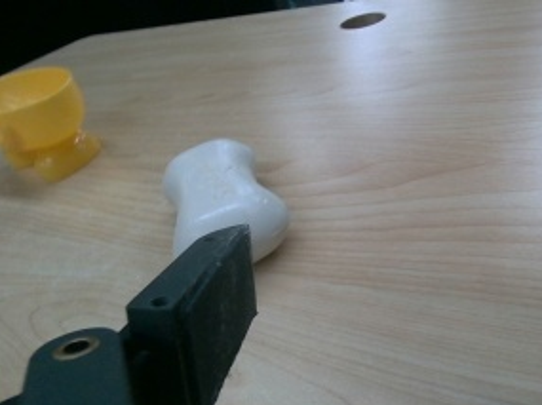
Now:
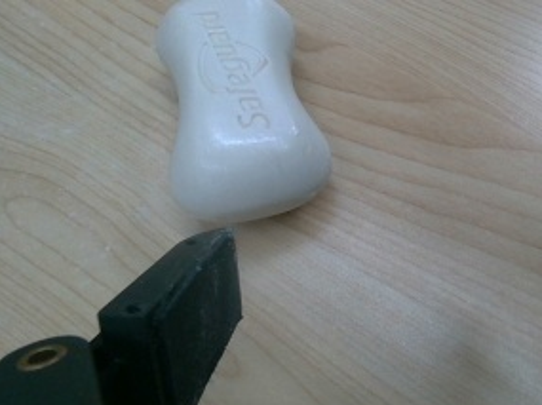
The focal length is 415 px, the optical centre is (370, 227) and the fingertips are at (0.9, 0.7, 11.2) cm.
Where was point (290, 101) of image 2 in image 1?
[248, 181]
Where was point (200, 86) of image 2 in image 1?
[188, 191]
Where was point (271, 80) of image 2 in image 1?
[234, 174]
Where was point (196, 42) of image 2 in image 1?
[184, 171]
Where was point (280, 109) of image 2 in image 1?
[241, 184]
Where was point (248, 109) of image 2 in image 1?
[220, 190]
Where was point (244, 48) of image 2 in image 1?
[215, 164]
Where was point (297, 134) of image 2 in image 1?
[254, 193]
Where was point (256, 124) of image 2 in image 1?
[226, 197]
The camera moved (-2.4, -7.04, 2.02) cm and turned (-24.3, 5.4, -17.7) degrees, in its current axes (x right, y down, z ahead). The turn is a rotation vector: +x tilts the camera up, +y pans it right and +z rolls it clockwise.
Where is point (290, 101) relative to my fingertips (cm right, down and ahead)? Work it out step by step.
In image 1: (248, 181)
Lens distortion: small
With the camera's turn undone = (248, 181) rotated by (24.3, -5.4, 17.7) degrees = (233, -75)
Shift in y = -75 - 101 = -176 px
Pixels from centre = -75 - 227 = -302 px
Depth = (focal length × move down - pixels from centre × move ahead) / shift = (415 × (-7.04) - (-302) × 2.02) / (-176) = (-2921.6 - (-610.04)) / (-176) = -2311.56 / (-176) = 13.1 cm
Right of the camera = (x - centre x) × depth / focal length = (290 - 370) × 13.1 / 415 = -2.5 cm
Down from the camera = (y - centre y) × depth / focal length = (101 - 227) × 13.1 / 415 = -4.0 cm
Offset = (right, down, depth) - fingertips = (-2.5, -4.0, 13.1) - (0.9, 0.7, 11.2) = (-3.4, -4.7, 1.9) cm
Between the fingers? no
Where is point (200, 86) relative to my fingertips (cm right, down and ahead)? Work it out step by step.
In image 1: (188, 191)
Lens distortion: small
With the camera's turn undone = (188, 191) rotated by (24.3, -5.4, 17.7) degrees = (157, -89)
Shift in y = -89 - 86 = -175 px
Pixels from centre = -89 - 227 = -316 px
Depth = (focal length × move down - pixels from centre × move ahead) / shift = (415 × (-7.04) - (-316) × 2.02) / (-175) = (-2921.6 - (-638.32)) / (-175) = -2283.28 / (-175) = 13.0 cm
Right of the camera = (x - centre x) × depth / focal length = (200 - 370) × 13.0 / 415 = -5.3 cm
Down from the camera = (y - centre y) × depth / focal length = (86 - 227) × 13.0 / 415 = -4.4 cm
Offset = (right, down, depth) - fingertips = (-5.3, -4.4, 13.0) - (0.9, 0.7, 11.2) = (-6.2, -5.1, 1.8) cm
Between the fingers? no
